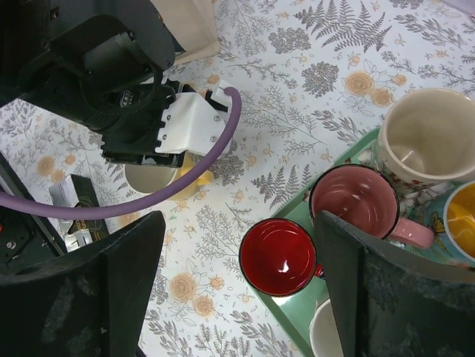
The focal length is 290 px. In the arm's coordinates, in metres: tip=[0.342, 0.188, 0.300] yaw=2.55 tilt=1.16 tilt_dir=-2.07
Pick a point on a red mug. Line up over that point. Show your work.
Red mug: at (277, 252)
Where the gripper would land: (279, 247)
Gap right in the image ≈ -0.002 m
Gap up in the image ≈ -0.005 m
Image right, in the arm's axes = (cos(yaw), sin(yaw)) = (cos(2.55), sin(2.55)) = (-0.830, 0.558)
Image up, in the arm's axes = (-sin(yaw), cos(yaw)) = (-0.558, -0.830)
Move = gap right · image right + gap up · image up = -0.002 · (-0.830, 0.558) + (-0.005) · (-0.558, -0.830) = (0.004, 0.003) m
Goal = tip + move = (0.342, 0.188) + (0.004, 0.003) = (0.346, 0.191) m
Length of the move = √(0.004² + 0.003²) = 0.005 m
Lined up to begin with (within 0.02 m)? 0.005 < 0.02, so yes
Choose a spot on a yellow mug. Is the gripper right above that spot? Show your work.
Yellow mug: at (147, 180)
Where the gripper would land: (279, 247)
Gap right in the image ≈ -0.180 m
Gap up in the image ≈ 0.095 m
Image right, in the arm's axes = (cos(yaw), sin(yaw)) = (cos(2.55), sin(2.55)) = (-0.830, 0.558)
Image up, in the arm's axes = (-sin(yaw), cos(yaw)) = (-0.558, -0.830)
Move = gap right · image right + gap up · image up = -0.180 · (-0.830, 0.558) + 0.095 · (-0.558, -0.830) = (0.096, -0.179) m
Goal = tip + move = (0.342, 0.188) + (0.096, -0.179) = (0.438, 0.009) m
Length of the move = √(0.096² + (-0.179)²) = 0.203 m
Lined up (within 0.02 m)? 0.203 ≥ 0.02, so no
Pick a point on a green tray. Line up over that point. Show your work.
Green tray: at (292, 312)
Where the gripper would land: (279, 247)
Gap right in the image ≈ 0.010 m
Gap up in the image ≈ -0.083 m
Image right, in the arm's axes = (cos(yaw), sin(yaw)) = (cos(2.55), sin(2.55)) = (-0.830, 0.558)
Image up, in the arm's axes = (-sin(yaw), cos(yaw)) = (-0.558, -0.830)
Move = gap right · image right + gap up · image up = 0.010 · (-0.830, 0.558) + (-0.083) · (-0.558, -0.830) = (0.038, 0.074) m
Goal = tip + move = (0.342, 0.188) + (0.038, 0.074) = (0.380, 0.262) m
Length of the move = √(0.038² + 0.074²) = 0.083 m
Lined up to begin with (within 0.02 m)? 0.083 ≥ 0.02, so no
